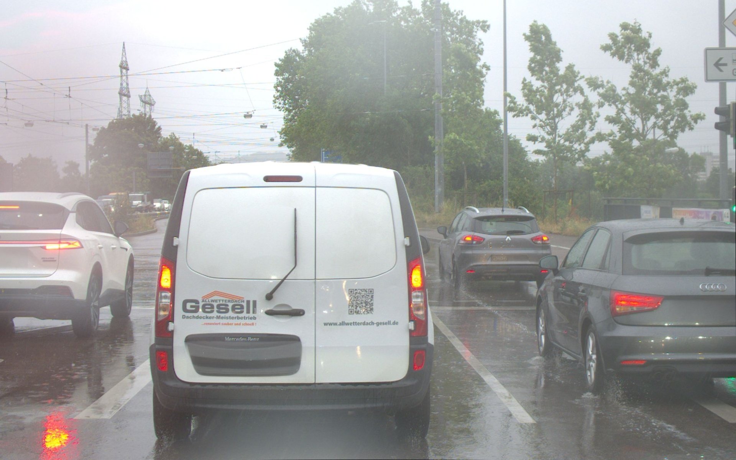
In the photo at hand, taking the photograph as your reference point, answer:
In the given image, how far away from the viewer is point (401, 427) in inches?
304

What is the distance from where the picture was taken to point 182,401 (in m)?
7.58

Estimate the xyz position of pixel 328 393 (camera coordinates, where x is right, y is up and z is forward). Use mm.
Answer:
(-216, -967, 7595)

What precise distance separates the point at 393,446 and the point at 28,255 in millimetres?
7557

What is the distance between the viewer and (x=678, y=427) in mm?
9631

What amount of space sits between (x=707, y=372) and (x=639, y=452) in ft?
2.55

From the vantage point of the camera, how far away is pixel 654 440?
9623 mm

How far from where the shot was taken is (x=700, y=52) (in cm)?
2312

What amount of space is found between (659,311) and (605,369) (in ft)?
2.56

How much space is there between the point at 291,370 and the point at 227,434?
519 mm

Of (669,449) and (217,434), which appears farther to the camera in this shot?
(669,449)

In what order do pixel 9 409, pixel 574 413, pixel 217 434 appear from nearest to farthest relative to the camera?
pixel 217 434 → pixel 574 413 → pixel 9 409

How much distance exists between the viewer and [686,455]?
956 cm

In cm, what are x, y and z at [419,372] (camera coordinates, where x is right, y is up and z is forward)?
(31, -84, 755)

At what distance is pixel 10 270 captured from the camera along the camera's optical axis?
1421 centimetres

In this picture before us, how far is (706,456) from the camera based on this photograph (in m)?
9.63

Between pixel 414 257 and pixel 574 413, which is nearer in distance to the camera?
pixel 414 257

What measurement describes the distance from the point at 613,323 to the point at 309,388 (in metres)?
3.28

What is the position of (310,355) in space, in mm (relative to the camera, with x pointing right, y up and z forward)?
(-318, -751, 7633)

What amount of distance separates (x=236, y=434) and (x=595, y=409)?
339 cm

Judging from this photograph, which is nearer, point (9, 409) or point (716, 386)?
point (716, 386)

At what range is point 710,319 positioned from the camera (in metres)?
9.67

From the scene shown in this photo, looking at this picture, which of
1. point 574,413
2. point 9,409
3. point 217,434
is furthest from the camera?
point 9,409
